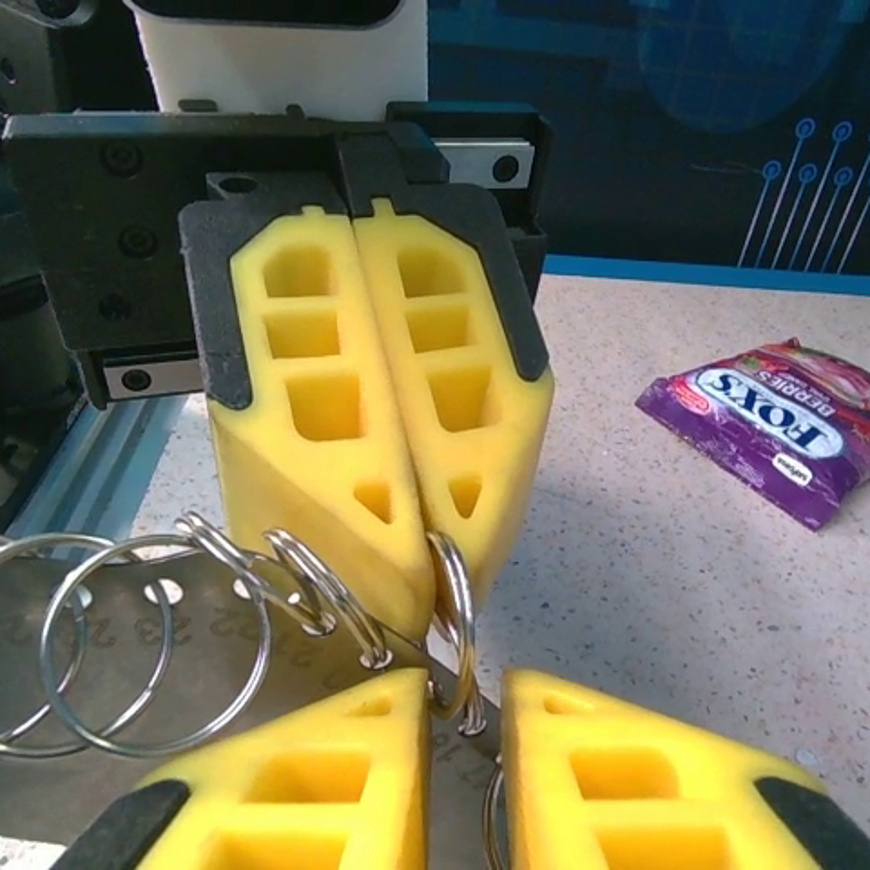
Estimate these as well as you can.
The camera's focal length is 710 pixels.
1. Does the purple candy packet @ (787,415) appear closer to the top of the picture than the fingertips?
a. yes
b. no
a
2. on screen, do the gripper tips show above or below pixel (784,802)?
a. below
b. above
b
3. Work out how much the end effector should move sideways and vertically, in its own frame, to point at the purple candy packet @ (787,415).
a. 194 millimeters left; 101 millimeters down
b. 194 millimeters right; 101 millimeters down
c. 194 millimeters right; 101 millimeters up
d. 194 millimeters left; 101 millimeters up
b
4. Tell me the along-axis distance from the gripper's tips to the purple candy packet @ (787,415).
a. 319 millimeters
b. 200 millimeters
a
